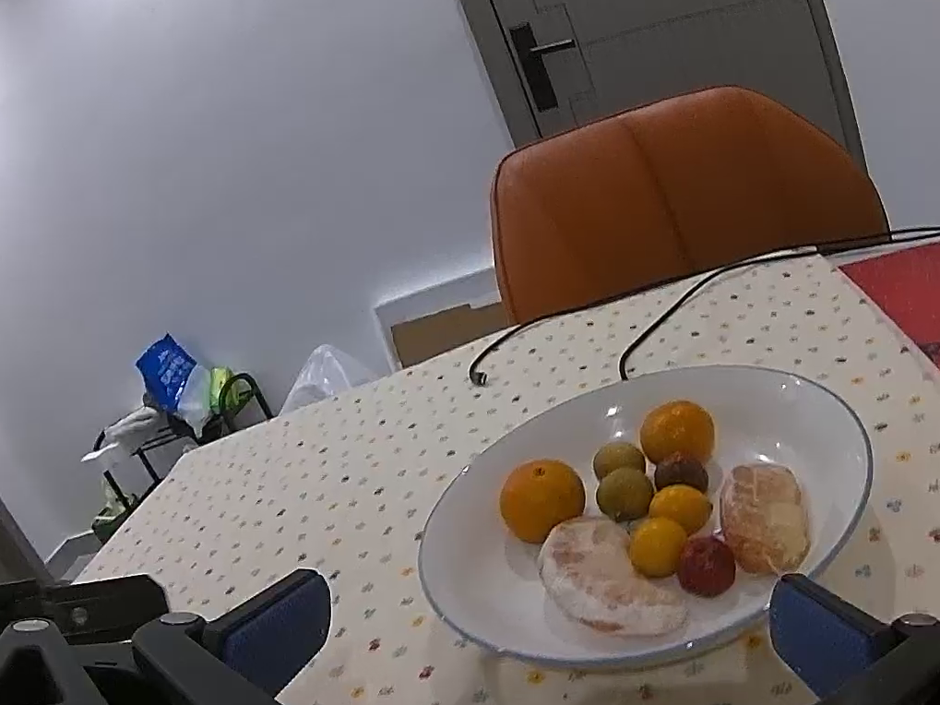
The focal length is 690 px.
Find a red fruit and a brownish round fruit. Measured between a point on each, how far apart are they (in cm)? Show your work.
Red fruit: at (708, 567), depth ≈ 26.1 cm
Brownish round fruit: at (544, 495), depth ≈ 32.5 cm
Difference across the image ≈ 6.8 cm
Depth difference = 32.5 - 26.1 = 6.4 cm
Total distance = sqrt(difference across the image^2 + depth difference^2) = sqrt(6.8^2 + 6.4^2) = 9.3 cm
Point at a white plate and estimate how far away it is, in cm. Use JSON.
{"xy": [478, 575], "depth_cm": 31.1}
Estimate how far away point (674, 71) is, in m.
1.547
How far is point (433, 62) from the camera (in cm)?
156.9
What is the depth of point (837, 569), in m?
0.259
